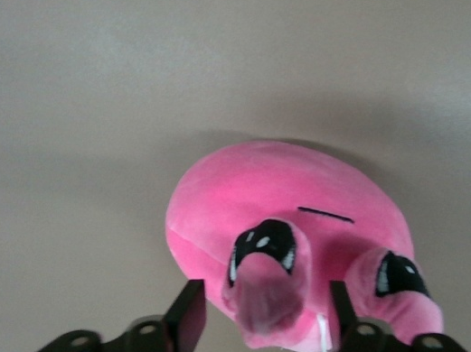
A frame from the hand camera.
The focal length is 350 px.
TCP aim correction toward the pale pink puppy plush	0.4 inches right; 1.2 inches up.
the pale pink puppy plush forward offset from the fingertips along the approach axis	0.4 inches.
